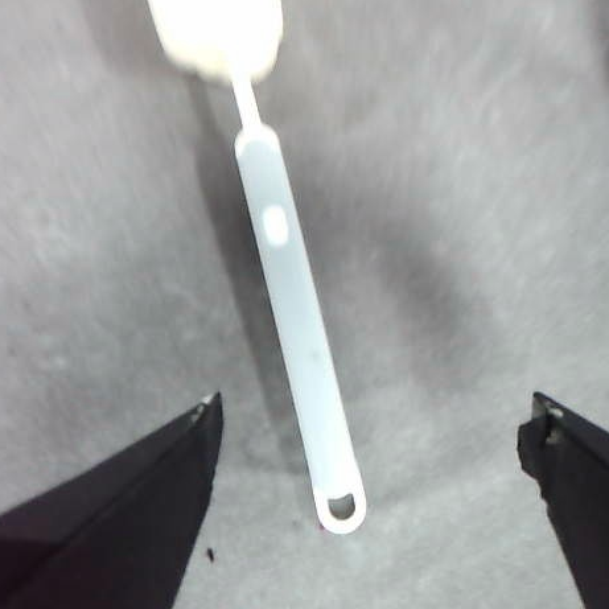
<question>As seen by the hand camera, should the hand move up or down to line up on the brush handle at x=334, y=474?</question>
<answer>down</answer>
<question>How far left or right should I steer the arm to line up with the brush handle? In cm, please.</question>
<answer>1.7 left</answer>
